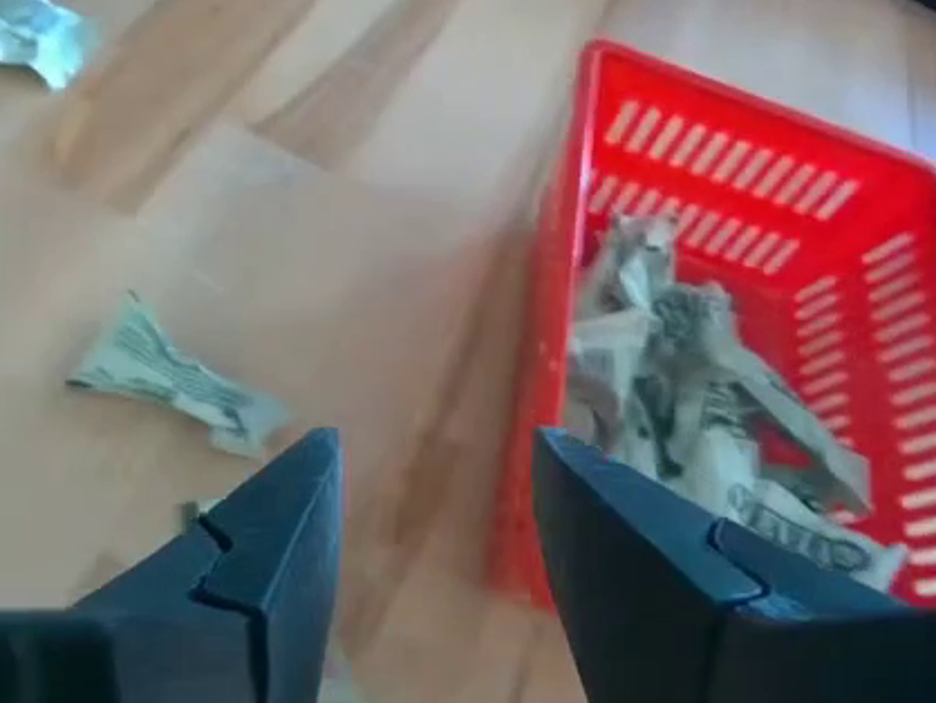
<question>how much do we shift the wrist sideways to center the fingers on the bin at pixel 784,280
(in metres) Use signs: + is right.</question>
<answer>+0.122</answer>
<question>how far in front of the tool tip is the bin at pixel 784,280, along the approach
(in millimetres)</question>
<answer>136</answer>
